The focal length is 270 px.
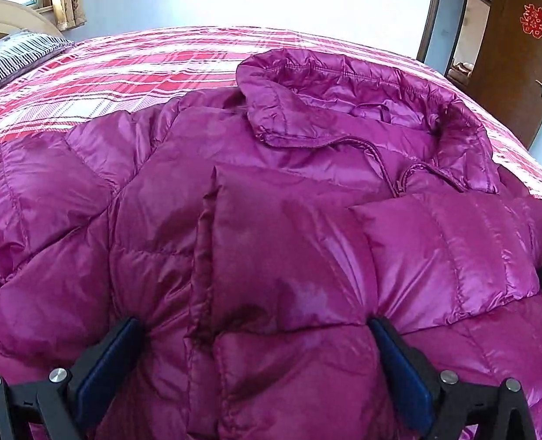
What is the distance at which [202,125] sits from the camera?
0.520 ft

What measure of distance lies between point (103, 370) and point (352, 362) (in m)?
0.080

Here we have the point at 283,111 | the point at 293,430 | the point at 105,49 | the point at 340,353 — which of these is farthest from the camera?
the point at 105,49

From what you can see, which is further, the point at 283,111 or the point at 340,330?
the point at 283,111

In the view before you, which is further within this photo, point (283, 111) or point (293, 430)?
point (283, 111)

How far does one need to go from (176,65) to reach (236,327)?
0.427m

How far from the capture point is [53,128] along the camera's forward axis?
0.211 m

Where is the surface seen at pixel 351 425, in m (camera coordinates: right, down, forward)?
(0.025, 0.059, 0.060)

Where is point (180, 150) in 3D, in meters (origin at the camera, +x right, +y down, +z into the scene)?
(-0.049, -0.039, 0.138)

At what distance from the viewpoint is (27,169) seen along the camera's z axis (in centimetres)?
9.9

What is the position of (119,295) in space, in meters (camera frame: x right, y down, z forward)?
(-0.061, 0.030, 0.094)

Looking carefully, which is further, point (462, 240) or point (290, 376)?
point (462, 240)

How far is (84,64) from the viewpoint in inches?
16.45

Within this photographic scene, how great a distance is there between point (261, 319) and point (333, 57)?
0.223m

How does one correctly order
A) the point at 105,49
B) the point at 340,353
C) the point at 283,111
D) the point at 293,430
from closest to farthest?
the point at 293,430 → the point at 340,353 → the point at 283,111 → the point at 105,49

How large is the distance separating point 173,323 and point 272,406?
0.157 feet

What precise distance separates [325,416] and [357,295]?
4.7 cm

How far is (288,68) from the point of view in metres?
0.201

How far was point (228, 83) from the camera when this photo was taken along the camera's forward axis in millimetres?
299

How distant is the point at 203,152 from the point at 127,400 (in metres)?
0.123

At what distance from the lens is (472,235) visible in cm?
11.9

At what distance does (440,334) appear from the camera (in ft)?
0.304

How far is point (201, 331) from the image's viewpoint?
3.05 inches
